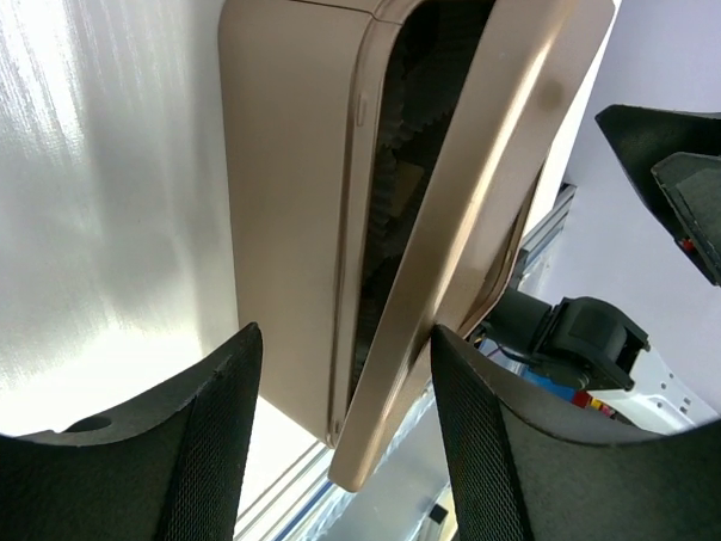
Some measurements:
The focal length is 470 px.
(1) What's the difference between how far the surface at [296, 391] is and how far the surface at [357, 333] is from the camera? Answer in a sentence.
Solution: The distance from the camera to the surface at [296, 391] exceeds that to the surface at [357, 333] by 3.0 centimetres.
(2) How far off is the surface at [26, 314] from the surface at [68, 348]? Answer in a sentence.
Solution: Between the surface at [68, 348] and the surface at [26, 314], the distance is 1.8 centimetres.
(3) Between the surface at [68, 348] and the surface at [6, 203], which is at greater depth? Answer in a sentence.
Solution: When the surface at [68, 348] and the surface at [6, 203] are compared by camera distance, the farther is the surface at [68, 348].
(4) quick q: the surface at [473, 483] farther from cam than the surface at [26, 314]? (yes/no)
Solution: no
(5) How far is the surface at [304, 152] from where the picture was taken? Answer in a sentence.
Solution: The z-distance from the camera to the surface at [304, 152] is 13.8 centimetres.
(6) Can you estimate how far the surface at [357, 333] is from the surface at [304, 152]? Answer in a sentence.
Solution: The Euclidean distance from the surface at [304, 152] to the surface at [357, 333] measures 6.5 centimetres.
